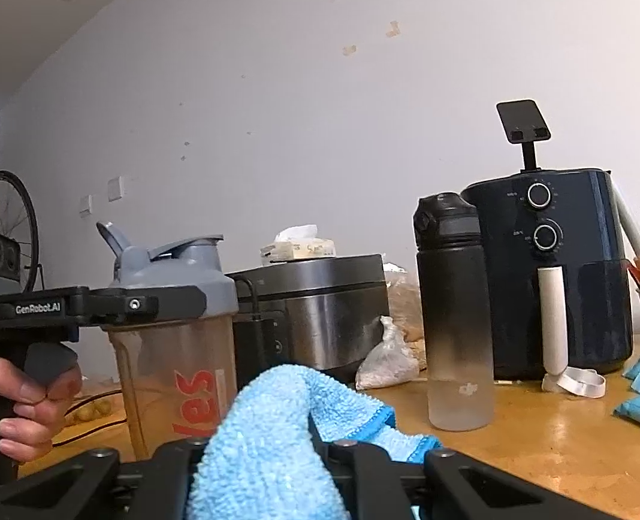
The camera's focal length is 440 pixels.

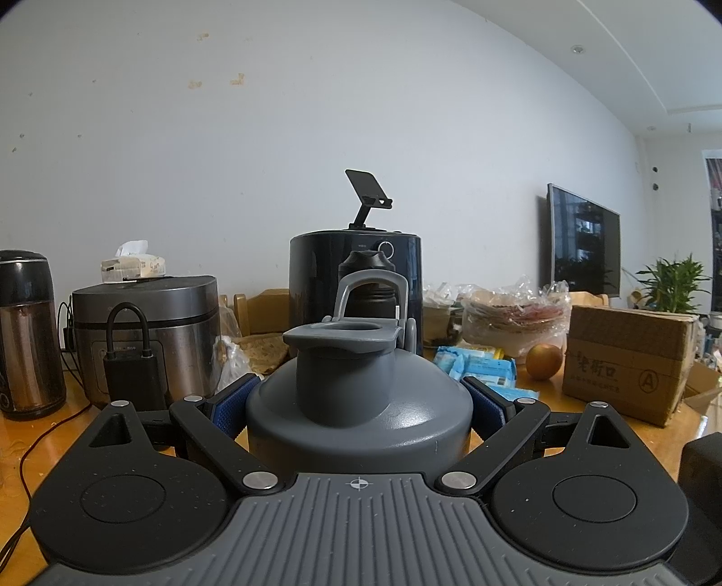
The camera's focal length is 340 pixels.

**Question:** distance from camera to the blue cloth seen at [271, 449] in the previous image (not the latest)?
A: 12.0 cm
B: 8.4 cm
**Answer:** B

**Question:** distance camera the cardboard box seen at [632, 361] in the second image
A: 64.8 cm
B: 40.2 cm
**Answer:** B

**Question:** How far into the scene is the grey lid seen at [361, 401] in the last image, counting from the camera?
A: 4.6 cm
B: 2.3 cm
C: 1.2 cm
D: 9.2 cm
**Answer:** D

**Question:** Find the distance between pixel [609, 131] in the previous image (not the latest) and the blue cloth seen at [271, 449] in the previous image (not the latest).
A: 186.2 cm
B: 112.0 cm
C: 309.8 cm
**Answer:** B

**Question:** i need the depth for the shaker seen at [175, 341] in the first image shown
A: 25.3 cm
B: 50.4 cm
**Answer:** A

